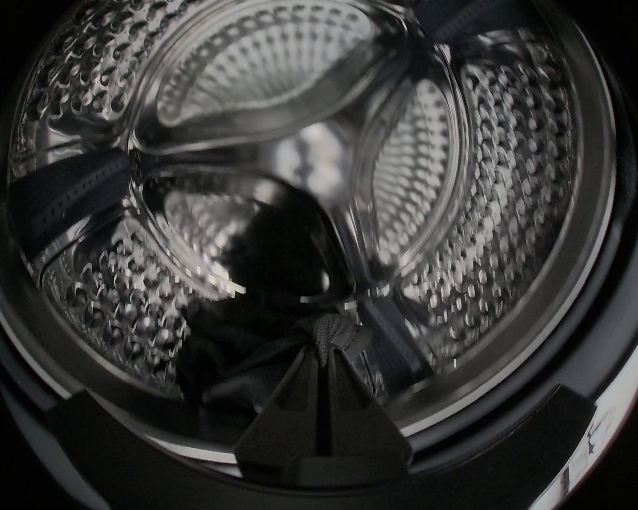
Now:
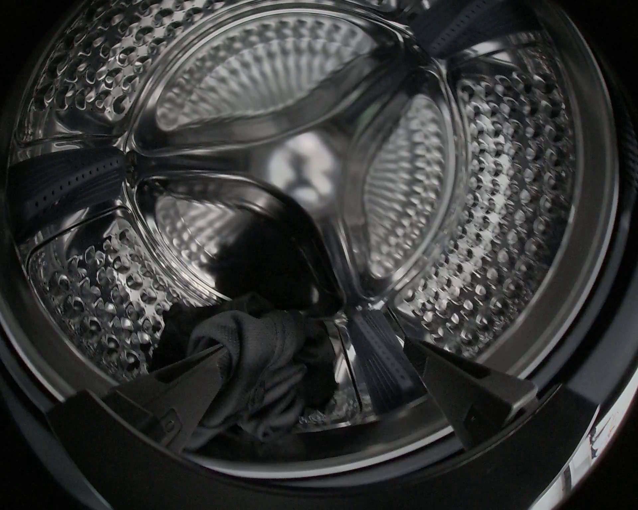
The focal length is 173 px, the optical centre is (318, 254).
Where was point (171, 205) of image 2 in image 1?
[180, 200]
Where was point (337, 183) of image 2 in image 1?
[347, 173]
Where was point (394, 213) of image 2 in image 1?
[398, 198]
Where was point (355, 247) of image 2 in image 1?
[364, 234]
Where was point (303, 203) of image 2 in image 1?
[314, 194]
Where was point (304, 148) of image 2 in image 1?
[312, 138]
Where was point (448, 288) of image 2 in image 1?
[452, 273]
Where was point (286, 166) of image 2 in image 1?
[295, 158]
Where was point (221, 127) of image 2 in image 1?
[225, 120]
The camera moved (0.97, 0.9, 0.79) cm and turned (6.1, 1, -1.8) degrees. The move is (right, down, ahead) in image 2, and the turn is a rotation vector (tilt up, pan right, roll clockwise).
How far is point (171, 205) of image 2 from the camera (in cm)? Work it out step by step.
In image 1: (180, 200)
Lens distortion: too large to triangulate
Estimated depth ~ 18.7 cm
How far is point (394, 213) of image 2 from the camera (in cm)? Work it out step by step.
In image 1: (398, 198)
Lens distortion: too large to triangulate
Estimated depth ~ 23.3 cm
